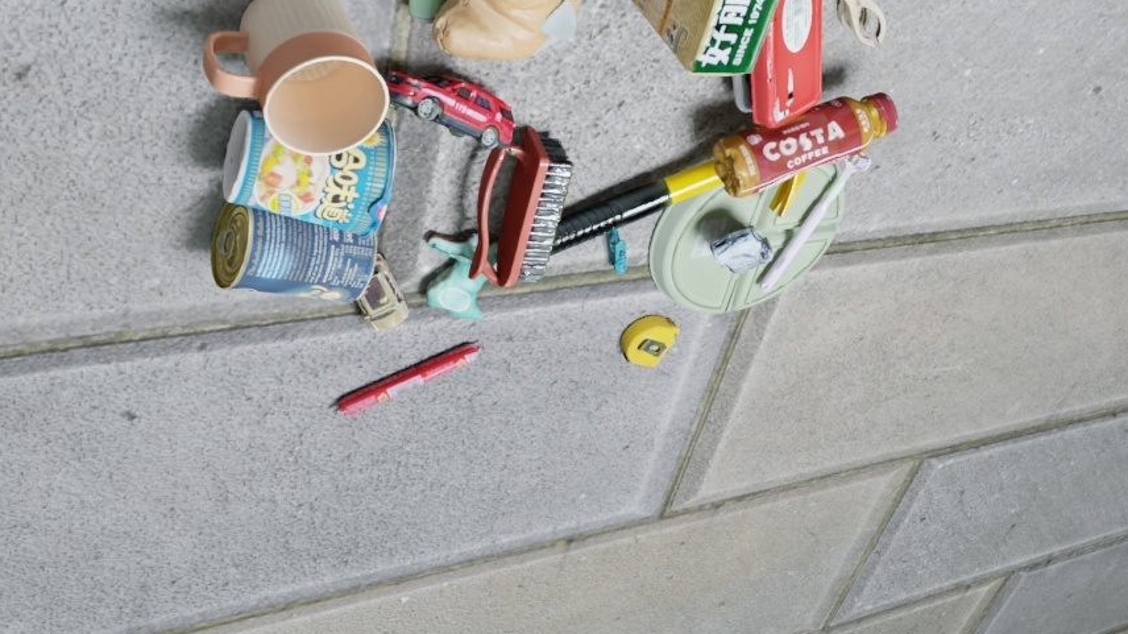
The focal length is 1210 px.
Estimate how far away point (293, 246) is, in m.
0.94
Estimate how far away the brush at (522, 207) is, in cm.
105.7
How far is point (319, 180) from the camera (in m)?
0.88
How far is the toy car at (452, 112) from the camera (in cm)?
96.9
